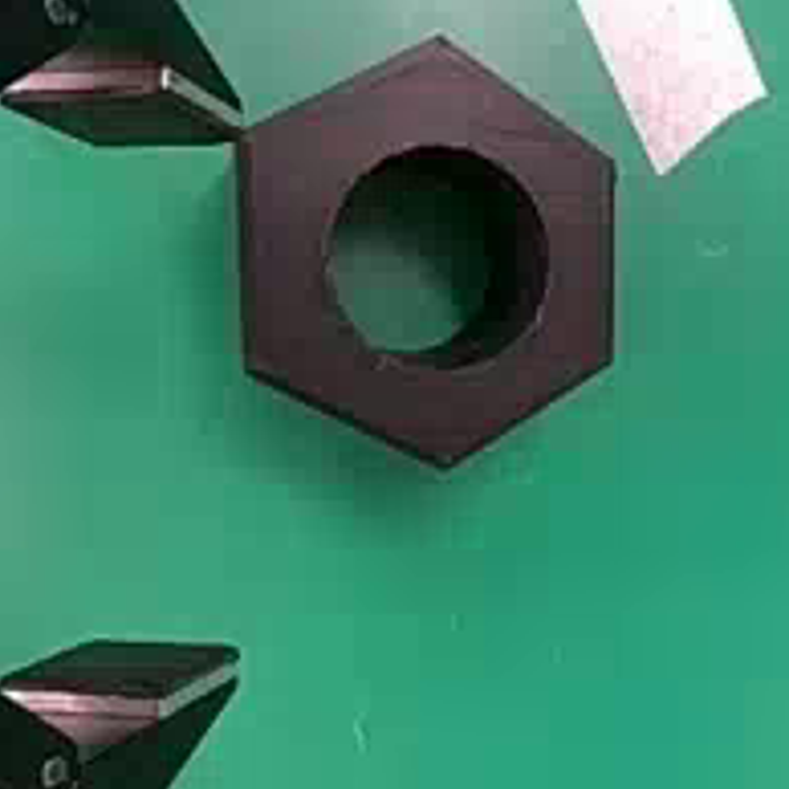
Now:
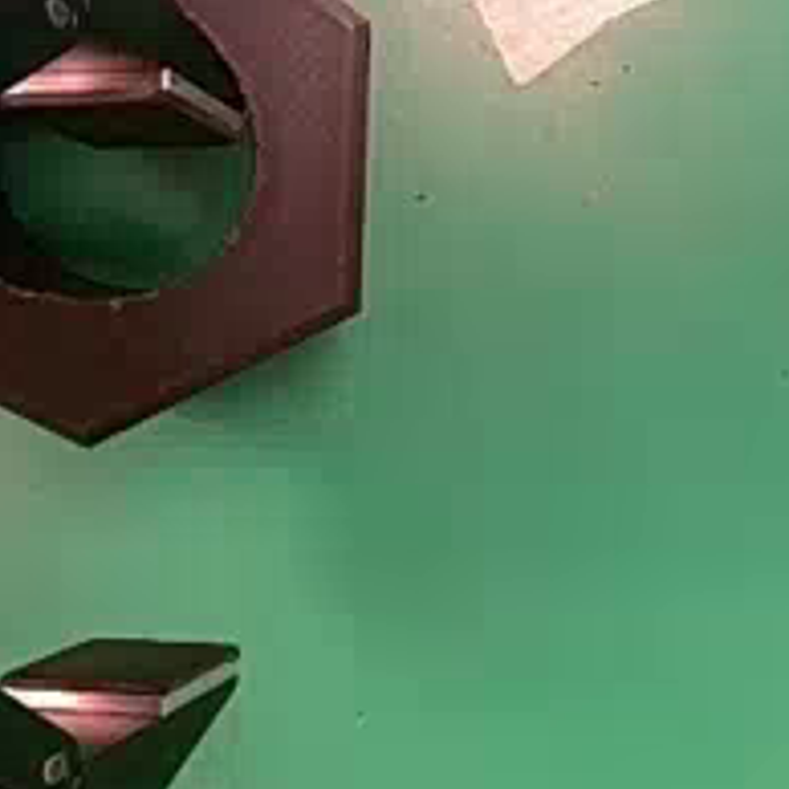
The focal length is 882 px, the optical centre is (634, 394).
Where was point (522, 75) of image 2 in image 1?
[662, 166]
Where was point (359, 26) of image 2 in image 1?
[606, 162]
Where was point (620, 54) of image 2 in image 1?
[731, 146]
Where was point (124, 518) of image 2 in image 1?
[399, 525]
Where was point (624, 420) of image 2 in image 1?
[743, 423]
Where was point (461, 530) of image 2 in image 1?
[632, 515]
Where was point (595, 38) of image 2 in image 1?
[714, 135]
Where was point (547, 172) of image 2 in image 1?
[684, 239]
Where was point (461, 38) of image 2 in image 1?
[622, 143]
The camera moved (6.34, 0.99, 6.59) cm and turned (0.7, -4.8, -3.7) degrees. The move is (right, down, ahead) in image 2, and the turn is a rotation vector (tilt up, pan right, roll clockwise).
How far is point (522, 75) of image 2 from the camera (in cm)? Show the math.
In image 1: (662, 166)
Lens distortion: small
Corrected for the turn = (662, 166) rotated by (-0.7, 4.8, 3.7) degrees = (751, 181)
Parallax in x = 751 - 522 = 229 px
Pixels from centre = 751 - 634 = 117 px
Depth = (focal length * move right - pixels from centre * move ahead) / parallax = (882 * 6.34 - 117 * 6.59) / 229 = (5591.88 - 771.03) / 229 = 4820.85 / 229 = 21.1 cm
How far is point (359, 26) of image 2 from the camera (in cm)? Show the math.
In image 1: (606, 162)
Lens distortion: small
Corrected for the turn = (606, 162) rotated by (-0.7, 4.8, 3.7) degrees = (695, 174)
Parallax in x = 695 - 359 = 336 px
Pixels from centre = 695 - 634 = 61 px
Depth = (focal length * move right - pixels from centre * move ahead) / parallax = (882 * 6.34 - 61 * 6.59) / 336 = (5591.88 - 401.99) / 336 = 5189.89 / 336 = 15.4 cm
